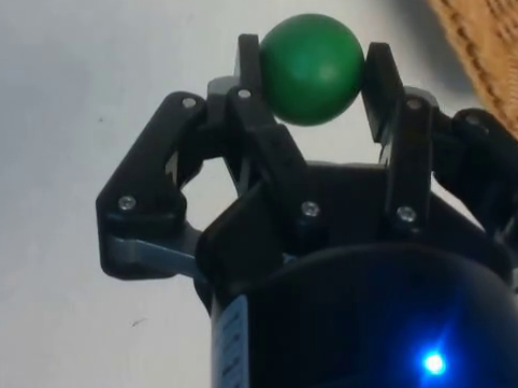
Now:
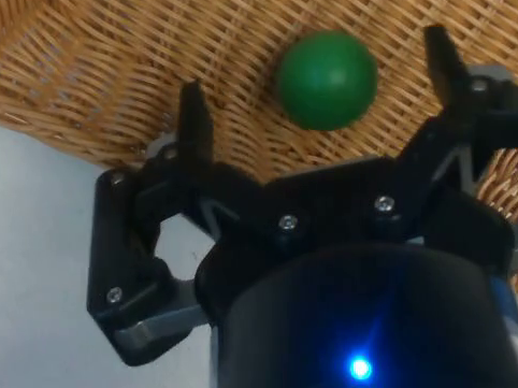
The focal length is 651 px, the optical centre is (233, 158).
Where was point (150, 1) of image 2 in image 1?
out of view
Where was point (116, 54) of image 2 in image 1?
out of view
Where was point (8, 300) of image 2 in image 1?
[168, 8]
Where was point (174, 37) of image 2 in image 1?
out of view
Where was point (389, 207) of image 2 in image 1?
moved
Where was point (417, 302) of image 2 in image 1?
on the gripper
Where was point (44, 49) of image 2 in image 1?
out of view
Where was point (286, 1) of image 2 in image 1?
out of view
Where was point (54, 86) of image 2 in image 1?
out of view
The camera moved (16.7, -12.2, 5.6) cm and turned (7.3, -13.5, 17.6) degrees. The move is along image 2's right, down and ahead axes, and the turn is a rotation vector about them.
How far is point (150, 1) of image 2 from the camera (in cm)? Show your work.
Match in image 1: out of view, so can't triangulate
Depth ≈ 29.2 cm
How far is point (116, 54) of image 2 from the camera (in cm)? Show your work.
Match in image 1: out of view, so can't triangulate
Depth ≈ 30.1 cm
